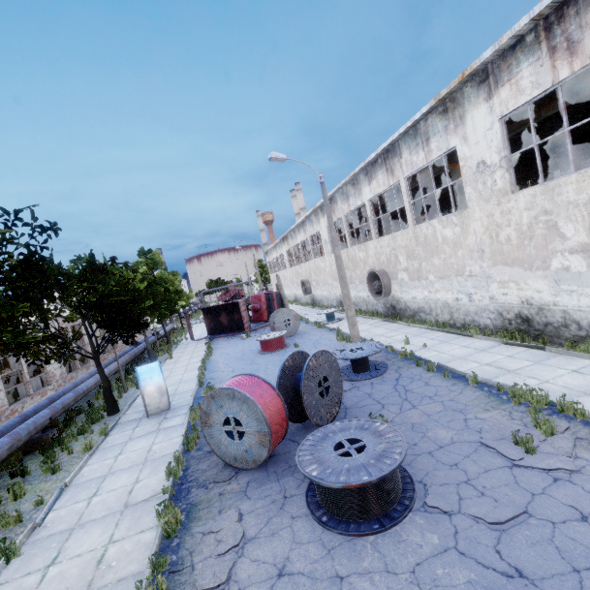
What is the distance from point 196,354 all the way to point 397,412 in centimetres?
1854

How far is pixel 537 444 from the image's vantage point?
619 centimetres

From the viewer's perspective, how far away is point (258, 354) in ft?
63.1

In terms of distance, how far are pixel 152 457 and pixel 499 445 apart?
29.3 ft

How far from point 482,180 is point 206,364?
17.2m

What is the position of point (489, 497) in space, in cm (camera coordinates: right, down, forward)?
(324, 336, 521)

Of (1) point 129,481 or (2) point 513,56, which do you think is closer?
(1) point 129,481

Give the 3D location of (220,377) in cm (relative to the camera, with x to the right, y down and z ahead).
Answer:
(-384, 423, 1594)

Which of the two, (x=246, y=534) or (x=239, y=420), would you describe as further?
(x=239, y=420)

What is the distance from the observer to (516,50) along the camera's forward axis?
32.0ft

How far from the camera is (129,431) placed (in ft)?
37.5

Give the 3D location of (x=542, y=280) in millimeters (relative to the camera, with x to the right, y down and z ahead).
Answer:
(8439, -503, 10686)

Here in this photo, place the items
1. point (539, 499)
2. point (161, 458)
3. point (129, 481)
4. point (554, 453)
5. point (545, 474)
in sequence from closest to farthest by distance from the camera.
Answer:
point (539, 499) < point (545, 474) < point (554, 453) < point (129, 481) < point (161, 458)

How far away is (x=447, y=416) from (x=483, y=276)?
7.50 metres

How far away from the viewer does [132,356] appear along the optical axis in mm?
23015

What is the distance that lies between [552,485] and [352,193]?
65.4ft

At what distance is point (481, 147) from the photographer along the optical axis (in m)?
11.7

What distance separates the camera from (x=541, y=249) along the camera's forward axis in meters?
10.5

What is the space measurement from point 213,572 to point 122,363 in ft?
61.9

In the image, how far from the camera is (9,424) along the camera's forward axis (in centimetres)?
1131

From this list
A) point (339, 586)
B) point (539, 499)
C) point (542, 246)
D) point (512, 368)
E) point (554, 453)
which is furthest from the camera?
point (542, 246)

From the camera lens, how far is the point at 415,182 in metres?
19.9

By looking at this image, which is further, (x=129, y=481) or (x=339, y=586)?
(x=129, y=481)
